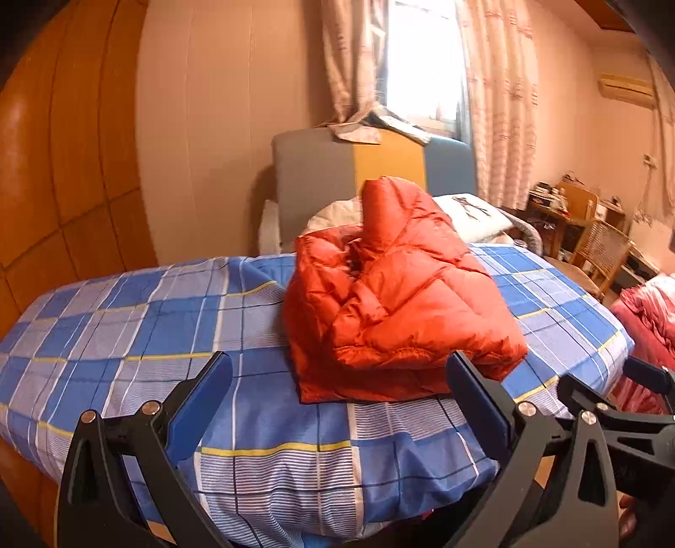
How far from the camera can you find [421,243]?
0.322 metres

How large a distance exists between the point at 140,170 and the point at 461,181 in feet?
6.731

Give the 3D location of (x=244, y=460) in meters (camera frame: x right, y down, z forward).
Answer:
(-0.092, 0.175, 0.209)

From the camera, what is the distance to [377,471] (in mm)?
205

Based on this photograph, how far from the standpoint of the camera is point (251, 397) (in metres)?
0.278

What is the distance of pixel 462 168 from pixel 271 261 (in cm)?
131.3

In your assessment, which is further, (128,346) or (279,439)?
(128,346)

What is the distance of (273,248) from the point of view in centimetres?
81.6

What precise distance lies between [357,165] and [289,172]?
1.106ft

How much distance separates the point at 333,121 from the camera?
1210mm

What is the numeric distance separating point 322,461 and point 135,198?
5.775 feet

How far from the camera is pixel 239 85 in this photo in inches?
45.53

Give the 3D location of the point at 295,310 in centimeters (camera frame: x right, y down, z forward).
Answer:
(-5.5, 3.5, 35.3)

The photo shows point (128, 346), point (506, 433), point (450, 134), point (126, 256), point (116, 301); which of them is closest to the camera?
point (506, 433)

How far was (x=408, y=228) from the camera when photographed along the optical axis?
327 millimetres

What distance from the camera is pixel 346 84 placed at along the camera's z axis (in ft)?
3.554

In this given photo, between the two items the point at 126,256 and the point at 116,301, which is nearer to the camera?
the point at 116,301

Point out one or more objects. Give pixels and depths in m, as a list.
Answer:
- orange puffer jacket (392, 304): 0.263 m
- blue plaid bed (139, 321): 0.374 m
